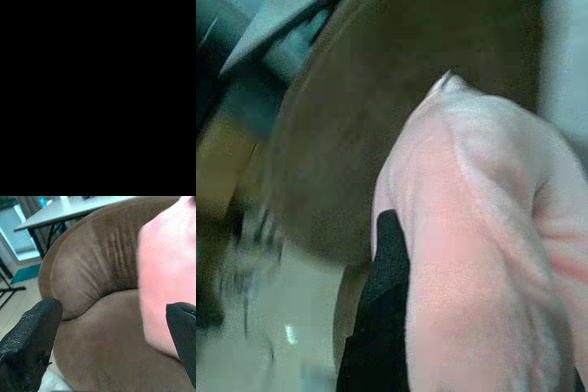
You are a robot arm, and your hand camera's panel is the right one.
Depth to point 474,42, please. Report lengths in meters. No need to be exact. Tell me briefly.
=> Estimated at 0.40 meters.
Can you tell if point 499,322 is closer to the camera than point 472,40? Write 1 for yes and 0 for no.
=> 1
Using depth, how far is point 499,322 from point 345,309, in meters? No need to be exact. Tell me briefly.
=> Roughly 0.63 meters in a straight line.
